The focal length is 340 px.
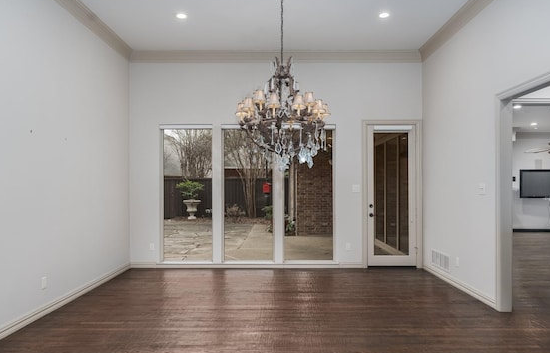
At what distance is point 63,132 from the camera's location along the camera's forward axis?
362 cm

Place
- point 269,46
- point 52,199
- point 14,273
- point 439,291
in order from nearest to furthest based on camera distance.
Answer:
point 14,273, point 52,199, point 439,291, point 269,46

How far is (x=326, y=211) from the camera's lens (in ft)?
22.8

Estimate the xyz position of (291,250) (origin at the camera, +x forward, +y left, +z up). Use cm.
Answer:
(630, -31, -139)

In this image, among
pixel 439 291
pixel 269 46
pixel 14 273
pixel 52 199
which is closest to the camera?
pixel 14 273

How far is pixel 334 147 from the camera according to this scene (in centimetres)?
537

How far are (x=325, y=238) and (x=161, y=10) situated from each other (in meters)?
5.03

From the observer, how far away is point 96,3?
3822mm

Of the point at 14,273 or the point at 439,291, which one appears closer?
the point at 14,273

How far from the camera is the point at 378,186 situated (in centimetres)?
552

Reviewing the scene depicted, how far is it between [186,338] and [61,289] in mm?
1715

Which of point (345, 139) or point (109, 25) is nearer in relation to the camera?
point (109, 25)

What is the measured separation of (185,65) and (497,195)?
15.0 feet

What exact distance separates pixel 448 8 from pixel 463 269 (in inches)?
125

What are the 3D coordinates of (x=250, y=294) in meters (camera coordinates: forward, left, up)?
(3.99, 0.30, -1.42)

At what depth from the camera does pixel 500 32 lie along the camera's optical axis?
363 cm

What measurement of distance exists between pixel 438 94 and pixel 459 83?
535 millimetres

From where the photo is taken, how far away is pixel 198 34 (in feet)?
15.3

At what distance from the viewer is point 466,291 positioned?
13.6 feet

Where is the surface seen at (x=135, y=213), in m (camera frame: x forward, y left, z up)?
(5.25, 2.23, -0.60)

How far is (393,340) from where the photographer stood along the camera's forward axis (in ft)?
9.42

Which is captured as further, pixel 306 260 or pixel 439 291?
pixel 306 260

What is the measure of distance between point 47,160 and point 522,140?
11.8 meters
